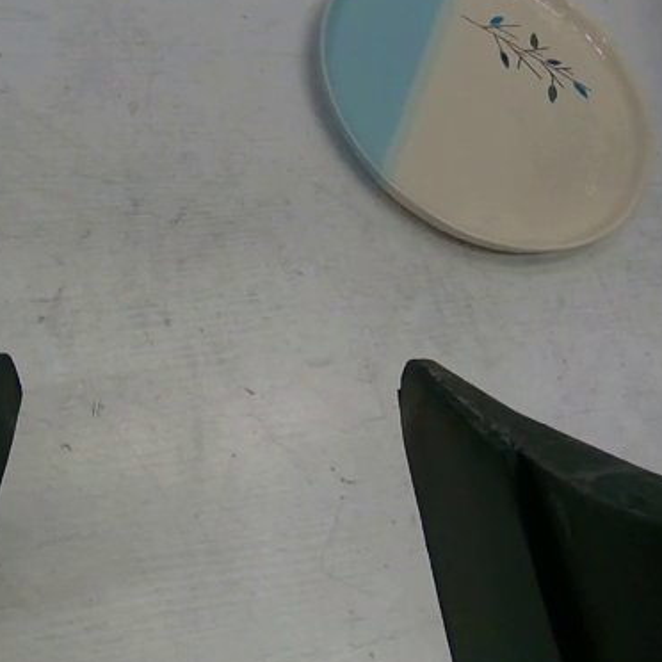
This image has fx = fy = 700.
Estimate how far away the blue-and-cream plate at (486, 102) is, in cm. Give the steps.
Physical size ~ 20.8 cm
Edges: (322, 21), (645, 182)
Size in pixels = sqrt((645 - 322)**2 + (182 - 21)**2) = 361 px
Distance = focal length * physical size / size in pixels = 700 * 20.8 / 361 = 40.3 cm
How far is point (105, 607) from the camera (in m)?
0.262
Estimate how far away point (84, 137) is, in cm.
33.4
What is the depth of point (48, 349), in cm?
29.3
